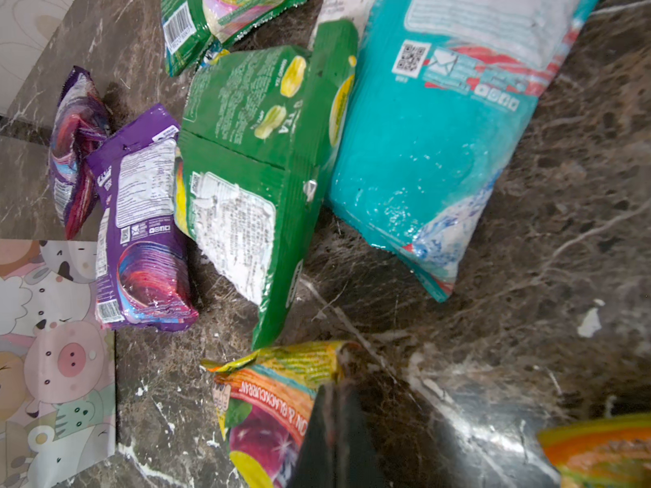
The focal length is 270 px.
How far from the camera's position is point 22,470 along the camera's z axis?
0.244 m

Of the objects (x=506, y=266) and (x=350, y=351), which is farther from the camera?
(x=350, y=351)

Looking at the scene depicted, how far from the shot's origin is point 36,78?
46.9 centimetres

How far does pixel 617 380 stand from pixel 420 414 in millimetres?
79

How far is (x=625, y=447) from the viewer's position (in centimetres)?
8.2

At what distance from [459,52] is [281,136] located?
75 millimetres

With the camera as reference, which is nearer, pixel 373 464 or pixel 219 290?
pixel 373 464

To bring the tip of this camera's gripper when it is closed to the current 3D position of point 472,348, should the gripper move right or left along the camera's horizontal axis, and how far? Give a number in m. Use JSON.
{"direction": "right", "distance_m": 0.065}

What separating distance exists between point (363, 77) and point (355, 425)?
0.121 meters

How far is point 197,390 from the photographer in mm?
229

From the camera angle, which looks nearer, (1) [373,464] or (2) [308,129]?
(1) [373,464]

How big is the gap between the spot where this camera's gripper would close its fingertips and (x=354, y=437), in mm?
27

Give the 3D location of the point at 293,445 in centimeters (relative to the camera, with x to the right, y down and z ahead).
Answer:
(-1.2, 7.4, 10.9)

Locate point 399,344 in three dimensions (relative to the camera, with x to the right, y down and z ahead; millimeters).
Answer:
(39, 49, 142)

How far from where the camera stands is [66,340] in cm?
27.0

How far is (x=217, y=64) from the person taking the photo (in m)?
0.166

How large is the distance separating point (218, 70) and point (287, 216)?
106mm

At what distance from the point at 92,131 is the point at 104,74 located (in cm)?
11.3

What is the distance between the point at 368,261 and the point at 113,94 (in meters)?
0.358

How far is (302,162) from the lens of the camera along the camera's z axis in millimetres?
110

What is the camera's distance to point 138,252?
0.218 metres

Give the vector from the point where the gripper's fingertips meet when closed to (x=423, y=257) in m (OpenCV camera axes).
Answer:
(0.039, -0.044, 0.019)

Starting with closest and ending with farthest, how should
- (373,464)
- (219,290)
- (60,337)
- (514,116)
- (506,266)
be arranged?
(373,464) → (514,116) → (506,266) → (219,290) → (60,337)

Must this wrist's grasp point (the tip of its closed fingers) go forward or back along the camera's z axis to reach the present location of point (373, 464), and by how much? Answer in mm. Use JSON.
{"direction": "back", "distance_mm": 33}

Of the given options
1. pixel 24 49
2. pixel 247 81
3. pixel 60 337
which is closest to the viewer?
pixel 247 81

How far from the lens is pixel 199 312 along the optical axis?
229mm

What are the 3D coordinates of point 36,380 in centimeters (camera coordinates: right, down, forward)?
(-25.3, 11.3, 25.2)
